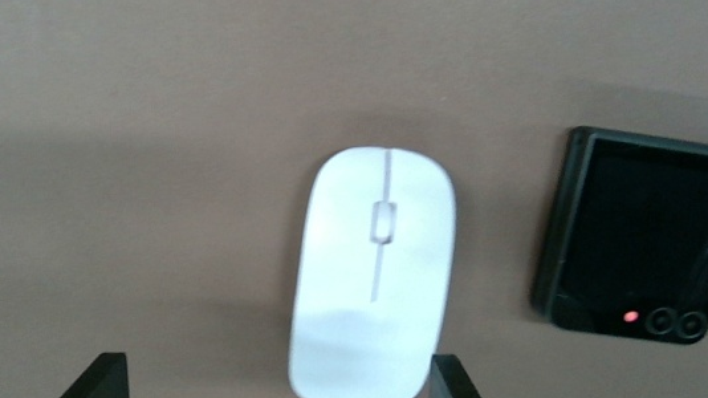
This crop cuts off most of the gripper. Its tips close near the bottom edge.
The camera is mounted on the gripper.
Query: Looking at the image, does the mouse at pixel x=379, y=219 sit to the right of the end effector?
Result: yes
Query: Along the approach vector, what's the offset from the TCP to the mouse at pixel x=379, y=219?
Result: ~2.9 cm
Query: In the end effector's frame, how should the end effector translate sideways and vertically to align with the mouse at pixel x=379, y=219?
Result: right by 3.5 cm, then up by 5.1 cm
